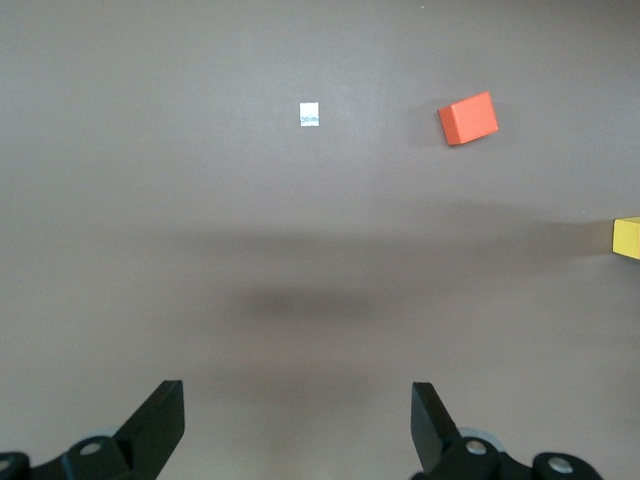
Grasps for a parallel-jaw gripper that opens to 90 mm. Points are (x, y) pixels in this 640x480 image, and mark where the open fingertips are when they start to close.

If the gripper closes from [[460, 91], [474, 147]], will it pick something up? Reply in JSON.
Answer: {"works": true}

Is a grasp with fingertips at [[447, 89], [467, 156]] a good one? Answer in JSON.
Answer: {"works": true}

